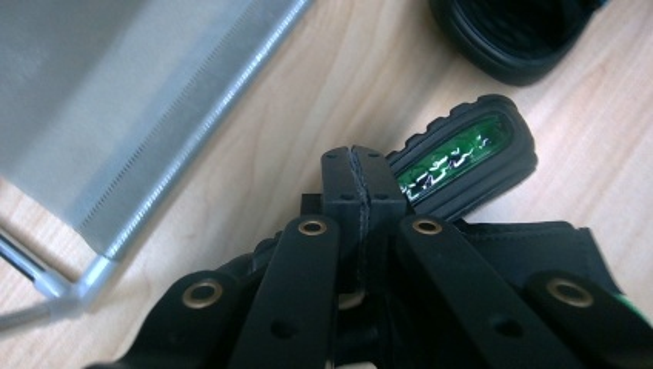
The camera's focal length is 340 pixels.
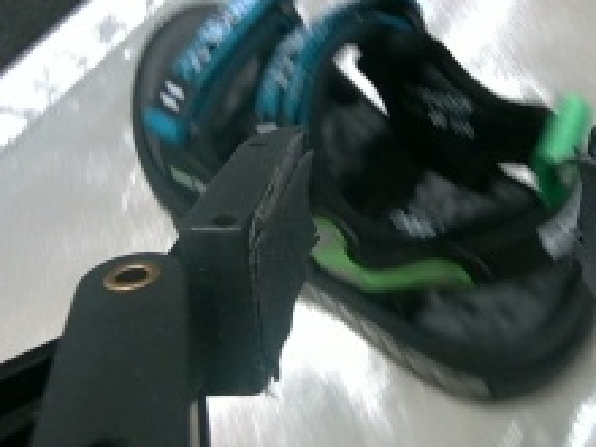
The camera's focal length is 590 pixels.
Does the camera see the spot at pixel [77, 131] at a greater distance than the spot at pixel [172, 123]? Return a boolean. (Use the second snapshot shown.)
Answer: true
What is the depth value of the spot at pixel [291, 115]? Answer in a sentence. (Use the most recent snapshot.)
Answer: The depth of the spot at pixel [291, 115] is 15.3 cm.
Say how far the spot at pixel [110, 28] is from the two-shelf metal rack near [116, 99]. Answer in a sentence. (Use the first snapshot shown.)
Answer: The distance separating the spot at pixel [110, 28] and the two-shelf metal rack near [116, 99] is roughly 4.2 cm.
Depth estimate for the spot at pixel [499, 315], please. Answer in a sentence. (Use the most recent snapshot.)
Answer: The distance from the camera to the spot at pixel [499, 315] is 16.6 cm.
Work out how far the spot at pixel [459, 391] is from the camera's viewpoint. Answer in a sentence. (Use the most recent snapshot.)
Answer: The camera sees the spot at pixel [459, 391] at a depth of 18.0 cm.
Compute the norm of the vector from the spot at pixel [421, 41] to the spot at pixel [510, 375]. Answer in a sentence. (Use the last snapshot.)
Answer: The actual distance between the spot at pixel [421, 41] and the spot at pixel [510, 375] is close to 10.1 cm.
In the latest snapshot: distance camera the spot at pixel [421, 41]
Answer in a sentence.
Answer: The spot at pixel [421, 41] has a depth from the camera of 16.7 cm.
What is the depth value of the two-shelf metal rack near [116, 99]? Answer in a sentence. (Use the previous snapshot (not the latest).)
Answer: The picture puts the two-shelf metal rack near [116, 99] at a depth of 18.6 cm.
